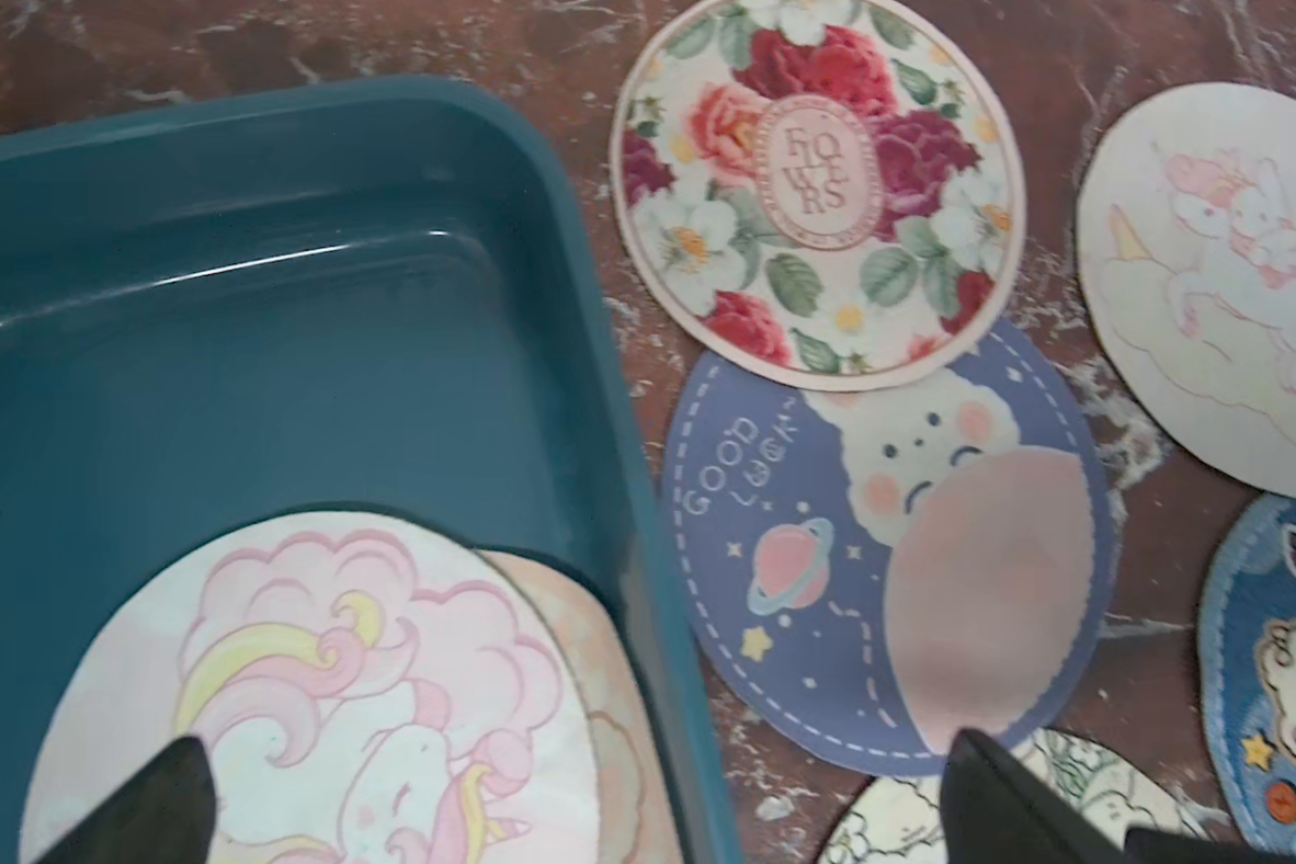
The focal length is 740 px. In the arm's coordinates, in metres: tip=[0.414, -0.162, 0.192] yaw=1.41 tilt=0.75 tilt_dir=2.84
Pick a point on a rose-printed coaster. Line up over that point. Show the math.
Rose-printed coaster: pixel (815, 145)
Going straight down, the gripper lands at: (513, 641)
Offset right in the image ~ 0.125 m
Offset up in the image ~ 0.185 m
Image right, in the arm's axes = (cos(yaw), sin(yaw)) = (cos(1.41), sin(1.41)) = (0.160, 0.987)
Image up, in the arm's axes = (-sin(yaw), cos(yaw)) = (-0.987, 0.160)
Move = offset right * image right + offset up * image up = 0.125 * (0.160, 0.987) + 0.185 * (-0.987, 0.160) = (-0.163, 0.153) m
Goal = tip + move = (0.414, -0.162) + (-0.163, 0.153) = (0.251, -0.009) m
Distance to move = sqrt((-0.163)**2 + 0.153**2) = 0.224 m
Lined up to begin with (within 0.02 m)? 0.224 >= 0.02, so no
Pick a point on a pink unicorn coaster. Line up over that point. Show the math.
Pink unicorn coaster: pixel (1269, 273)
Going straight down, the gripper lands at: (513, 641)
Offset right in the image ~ 0.328 m
Offset up in the image ~ 0.138 m
Image right, in the arm's axes = (cos(yaw), sin(yaw)) = (cos(1.41), sin(1.41)) = (0.160, 0.987)
Image up, in the arm's axes = (-sin(yaw), cos(yaw)) = (-0.987, 0.160)
Move = offset right * image right + offset up * image up = 0.328 * (0.160, 0.987) + 0.138 * (-0.987, 0.160) = (-0.084, 0.346) m
Goal = tip + move = (0.414, -0.162) + (-0.084, 0.346) = (0.330, 0.184) m
Distance to move = sqrt((-0.084)**2 + 0.346**2) = 0.356 m
Lined up to begin with (within 0.02 m)? 0.356 >= 0.02, so no
